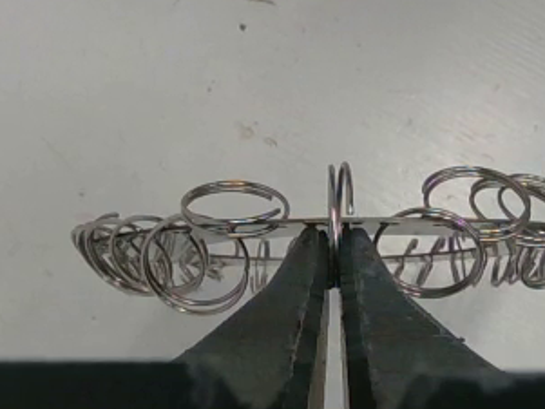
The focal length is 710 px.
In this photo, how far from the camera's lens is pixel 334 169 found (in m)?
0.319

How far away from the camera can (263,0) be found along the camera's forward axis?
1.143 ft

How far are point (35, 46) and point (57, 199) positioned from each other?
8.0cm

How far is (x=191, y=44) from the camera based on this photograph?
0.349 m

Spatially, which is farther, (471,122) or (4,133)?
(4,133)

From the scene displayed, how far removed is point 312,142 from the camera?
0.333 meters

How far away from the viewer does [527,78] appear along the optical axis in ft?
1.067

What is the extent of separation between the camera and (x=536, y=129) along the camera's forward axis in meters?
0.321

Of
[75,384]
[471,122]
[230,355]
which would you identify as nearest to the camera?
[75,384]

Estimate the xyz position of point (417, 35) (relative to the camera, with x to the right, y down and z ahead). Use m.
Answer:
(0.070, -0.082, 0.336)

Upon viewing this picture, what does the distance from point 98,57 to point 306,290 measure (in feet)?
0.913

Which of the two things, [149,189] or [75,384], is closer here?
[75,384]

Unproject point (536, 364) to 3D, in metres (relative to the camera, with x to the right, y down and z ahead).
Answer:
(0.115, 0.070, 0.304)

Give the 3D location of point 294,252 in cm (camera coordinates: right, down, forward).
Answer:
(0.4, 0.8, 12.5)

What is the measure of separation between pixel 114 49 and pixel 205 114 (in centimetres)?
5.8

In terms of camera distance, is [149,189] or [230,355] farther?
[149,189]

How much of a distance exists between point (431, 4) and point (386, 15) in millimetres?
23

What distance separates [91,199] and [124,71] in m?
0.064

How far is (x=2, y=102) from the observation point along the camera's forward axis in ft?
1.169

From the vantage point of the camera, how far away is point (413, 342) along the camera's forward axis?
85 mm

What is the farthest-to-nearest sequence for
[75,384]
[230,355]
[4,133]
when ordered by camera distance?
[4,133] → [230,355] → [75,384]

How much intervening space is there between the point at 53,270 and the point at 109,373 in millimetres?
317

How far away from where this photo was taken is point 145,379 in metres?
0.036
